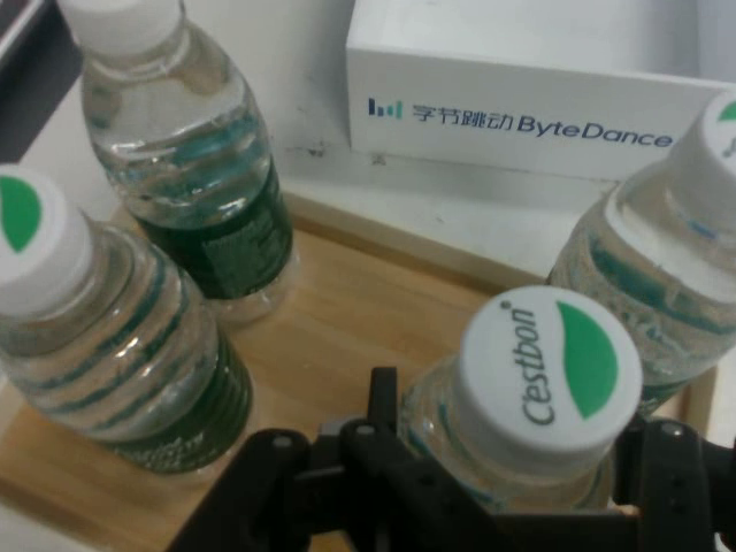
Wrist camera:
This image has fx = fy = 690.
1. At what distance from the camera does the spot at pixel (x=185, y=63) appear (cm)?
21.2 centimeters
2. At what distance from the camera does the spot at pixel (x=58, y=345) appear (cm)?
17.4 centimeters
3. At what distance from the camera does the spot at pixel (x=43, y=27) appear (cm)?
59.3 centimeters
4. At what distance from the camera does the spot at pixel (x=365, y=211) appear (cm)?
37.5 centimeters
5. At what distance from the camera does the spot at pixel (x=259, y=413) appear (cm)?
32.3 centimeters
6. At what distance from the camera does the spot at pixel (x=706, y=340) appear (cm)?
19.6 centimeters
